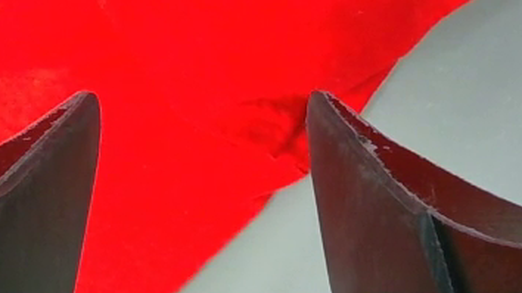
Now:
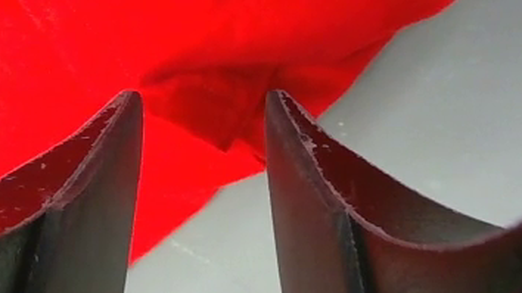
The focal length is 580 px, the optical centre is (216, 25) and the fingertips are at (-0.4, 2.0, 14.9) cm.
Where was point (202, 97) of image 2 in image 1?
[260, 121]
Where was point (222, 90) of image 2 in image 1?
[270, 116]
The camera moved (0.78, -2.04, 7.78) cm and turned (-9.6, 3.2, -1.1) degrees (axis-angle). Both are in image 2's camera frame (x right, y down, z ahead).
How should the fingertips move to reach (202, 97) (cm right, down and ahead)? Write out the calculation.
In image 1: (260, 121)
Lens distortion: small
Without the rotation = (260, 121) rotated by (9.6, -3.2, 1.1) degrees = (226, 23)
Disparity in y = 23 − 97 = -74 px
Pixels from centre = 23 − 25 = -2 px
Depth = (focal length × move down − pixels from centre × move ahead) ÷ disparity = (580 × (-2.04) − (-2) × 7.78) ÷ (-74) = (-1183.2 − (-15.56)) ÷ (-74) = -1167.64 ÷ (-74) = 15.8 cm
Right of the camera = (x − centre x) × depth ÷ focal length = (202 − 216) × 15.8 ÷ 580 = -0.4 cm
Down from the camera = (y − centre y) × depth ÷ focal length = (97 − 25) × 15.8 ÷ 580 = 2.0 cm
From the fingertips = (right, down, depth) − fingertips = (-0.4, 2.0, 15.8) − (-0.4, 2.0, 14.9) = (0.0, 0.0, 0.9) cm
Is that point where the fingertips would close? maybe
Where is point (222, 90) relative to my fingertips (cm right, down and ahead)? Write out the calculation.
In image 1: (270, 116)
Lens distortion: small
Without the rotation = (270, 116) rotated by (9.6, -3.2, 1.1) degrees = (236, 19)
Disparity in y = 19 − 90 = -71 px
Pixels from centre = 19 − 25 = -6 px
Depth = (focal length × move down − pixels from centre × move ahead) ÷ disparity = (580 × (-2.04) − (-6) × 7.78) ÷ (-71) = (-1183.2 − (-46.68)) ÷ (-71) = -1136.52 ÷ (-71) = 16.0 cm
Right of the camera = (x − centre x) × depth ÷ focal length = (222 − 216) × 16.0 ÷ 580 = 0.2 cm
Down from the camera = (y − centre y) × depth ÷ focal length = (90 − 25) × 16.0 ÷ 580 = 1.8 cm
From the fingertips = (right, down, depth) − fingertips = (0.2, 1.8, 16.0) − (-0.4, 2.0, 14.9) = (0.6, -0.2, 1.1) cm
Is that point where the fingertips would close? maybe
